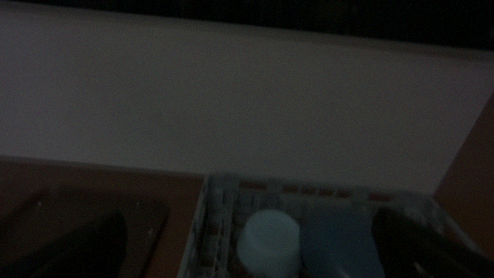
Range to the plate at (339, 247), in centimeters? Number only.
37.2
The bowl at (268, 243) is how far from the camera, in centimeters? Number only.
39.7
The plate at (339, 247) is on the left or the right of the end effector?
right
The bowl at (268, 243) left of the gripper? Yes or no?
No
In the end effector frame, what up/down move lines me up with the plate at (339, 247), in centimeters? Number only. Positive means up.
-23.2
